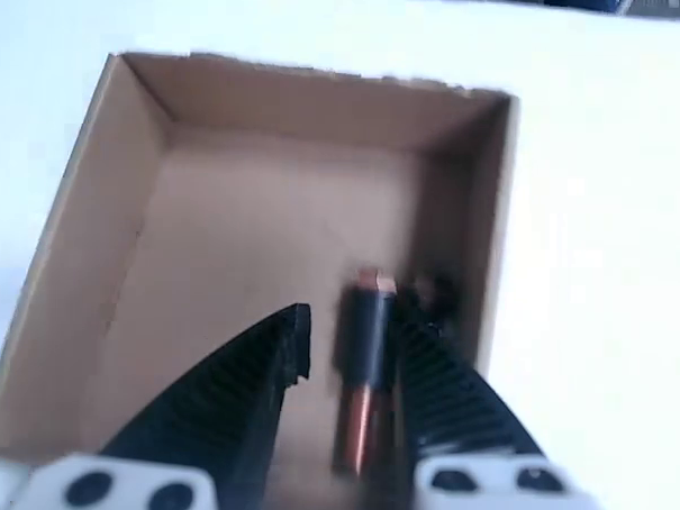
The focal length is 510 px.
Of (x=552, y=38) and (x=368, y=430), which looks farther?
(x=552, y=38)

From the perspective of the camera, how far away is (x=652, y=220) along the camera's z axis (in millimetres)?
210

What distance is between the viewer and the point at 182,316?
0.723 feet

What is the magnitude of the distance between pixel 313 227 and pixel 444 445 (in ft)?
0.490

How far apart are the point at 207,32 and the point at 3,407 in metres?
0.195

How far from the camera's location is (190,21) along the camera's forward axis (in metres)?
0.265

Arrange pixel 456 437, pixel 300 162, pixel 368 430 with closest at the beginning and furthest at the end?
pixel 456 437 → pixel 368 430 → pixel 300 162

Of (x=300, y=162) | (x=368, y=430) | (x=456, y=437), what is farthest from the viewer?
(x=300, y=162)

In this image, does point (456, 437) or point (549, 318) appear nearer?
point (456, 437)

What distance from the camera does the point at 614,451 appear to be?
0.614 ft

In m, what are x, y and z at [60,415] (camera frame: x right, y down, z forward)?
(-0.109, 0.062, 0.199)

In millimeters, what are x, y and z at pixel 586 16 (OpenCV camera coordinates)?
(118, -115, 242)

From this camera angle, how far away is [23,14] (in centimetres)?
28.0

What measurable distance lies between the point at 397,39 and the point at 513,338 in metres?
0.153

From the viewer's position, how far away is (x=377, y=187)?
229 mm

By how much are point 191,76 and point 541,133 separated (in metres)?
0.153

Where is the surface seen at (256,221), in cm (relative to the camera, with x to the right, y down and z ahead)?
(-3.8, -1.5, 22.9)

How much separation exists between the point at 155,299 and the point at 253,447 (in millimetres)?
151

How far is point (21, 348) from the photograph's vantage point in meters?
0.178

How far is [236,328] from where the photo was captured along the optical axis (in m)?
0.217

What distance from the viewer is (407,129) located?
21.4 centimetres

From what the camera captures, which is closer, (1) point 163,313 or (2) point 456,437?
(2) point 456,437

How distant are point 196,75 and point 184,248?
7.5 centimetres
